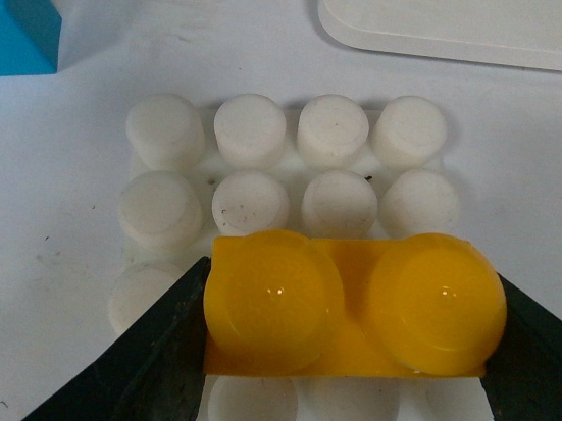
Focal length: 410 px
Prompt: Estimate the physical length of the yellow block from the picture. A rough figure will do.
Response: 0.06m

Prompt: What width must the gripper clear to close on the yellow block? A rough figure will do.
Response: 0.03m

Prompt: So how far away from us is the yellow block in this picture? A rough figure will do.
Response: 0.07m

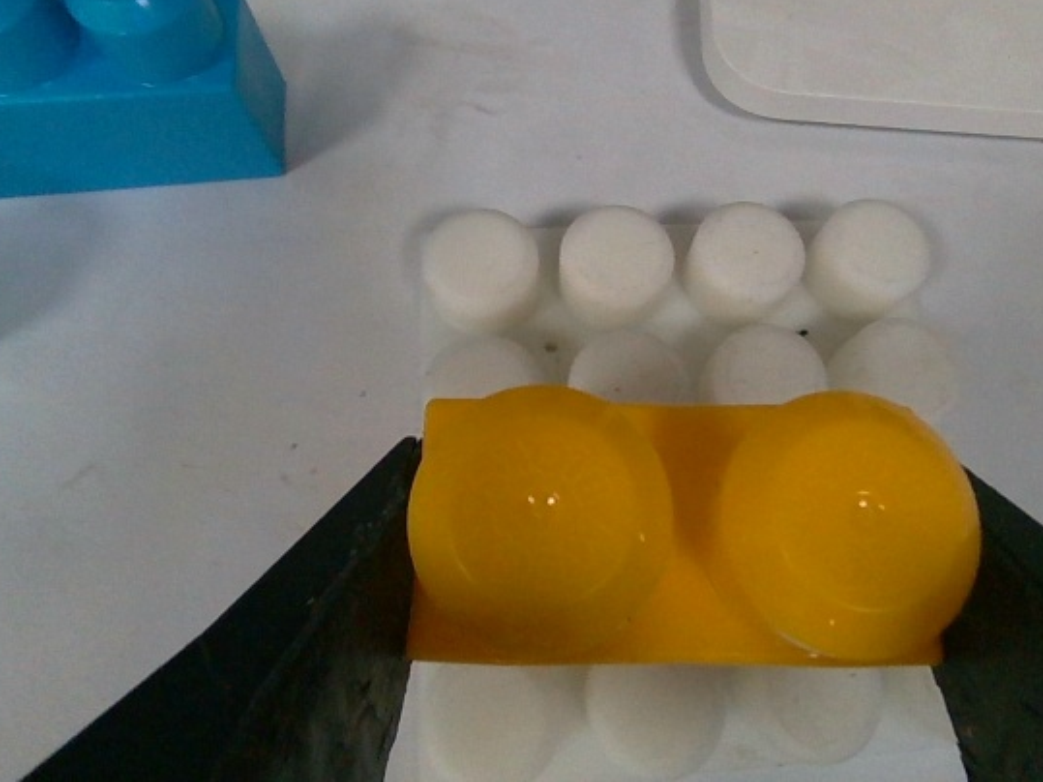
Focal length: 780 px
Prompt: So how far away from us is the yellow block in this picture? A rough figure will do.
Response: 0.07m

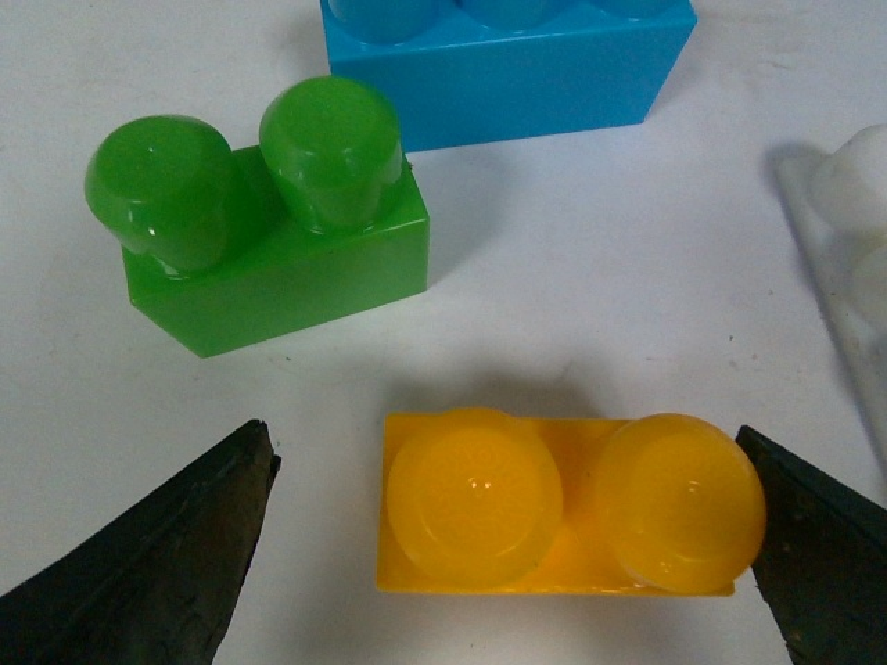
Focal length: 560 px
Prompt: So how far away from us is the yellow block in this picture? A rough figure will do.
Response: 0.08m

